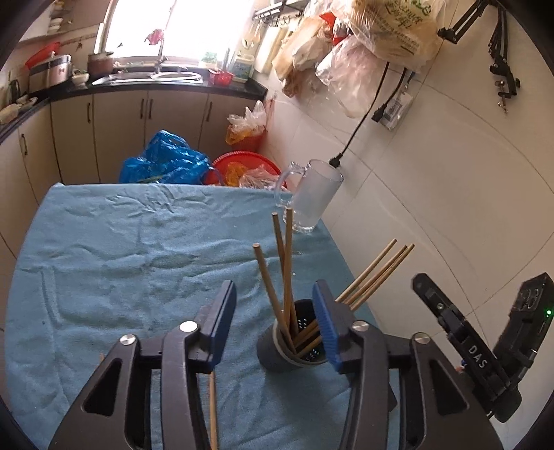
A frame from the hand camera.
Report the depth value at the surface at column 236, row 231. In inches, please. 16.2 inches
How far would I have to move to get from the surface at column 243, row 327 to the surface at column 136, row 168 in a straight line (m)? 0.628 metres
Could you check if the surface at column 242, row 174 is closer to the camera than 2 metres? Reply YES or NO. YES
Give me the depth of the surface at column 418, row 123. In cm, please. 37.9 centimetres
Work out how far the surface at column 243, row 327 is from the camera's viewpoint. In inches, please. 11.3 inches
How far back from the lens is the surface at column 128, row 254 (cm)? 29.0 centimetres
